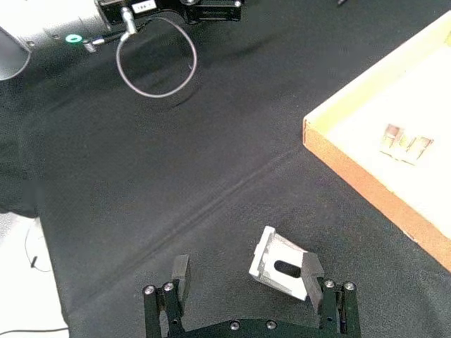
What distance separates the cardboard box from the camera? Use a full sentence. In camera coordinates, the cardboard box has a depth of 27.9 cm.
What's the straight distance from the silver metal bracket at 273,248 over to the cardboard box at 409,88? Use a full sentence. Measured point to point, the silver metal bracket at 273,248 and the cardboard box at 409,88 are 21.8 cm apart.
